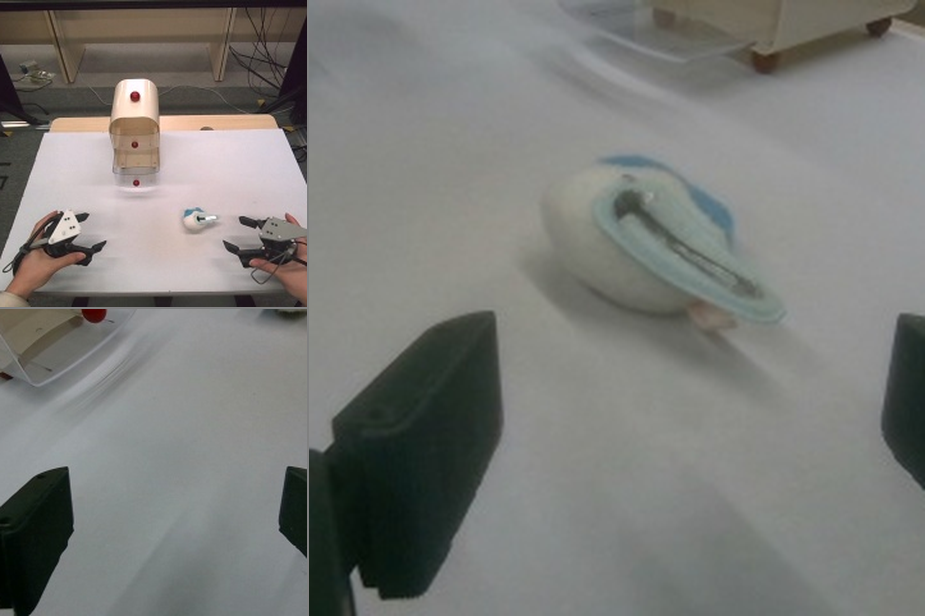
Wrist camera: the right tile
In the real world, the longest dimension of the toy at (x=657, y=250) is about 7 centimetres.
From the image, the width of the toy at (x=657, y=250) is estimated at 4 centimetres.
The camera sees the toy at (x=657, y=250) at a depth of 17 centimetres.
